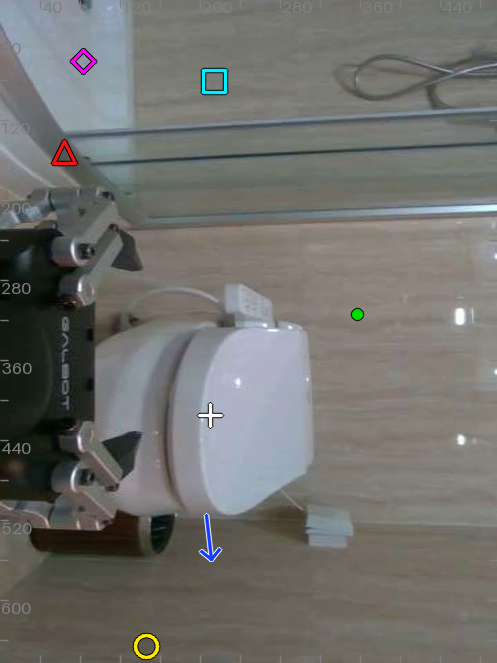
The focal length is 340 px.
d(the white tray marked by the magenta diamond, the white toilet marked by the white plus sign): 117.5 cm.
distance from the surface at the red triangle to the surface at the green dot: 84.3 cm.
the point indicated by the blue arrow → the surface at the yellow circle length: 29.7 cm.
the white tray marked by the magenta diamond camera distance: 106.5 cm.
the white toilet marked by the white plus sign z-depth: 55.3 cm.
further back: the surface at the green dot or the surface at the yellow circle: The surface at the green dot.
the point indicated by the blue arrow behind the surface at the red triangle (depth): 20.7 cm.
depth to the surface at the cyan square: 125.0 cm.
